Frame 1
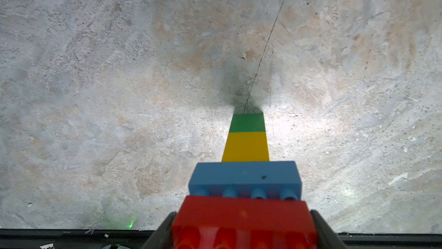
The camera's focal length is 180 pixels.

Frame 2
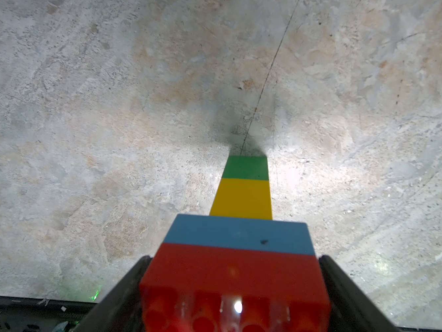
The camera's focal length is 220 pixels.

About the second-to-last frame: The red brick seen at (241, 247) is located 0.018 m from the end effector's fingertips.
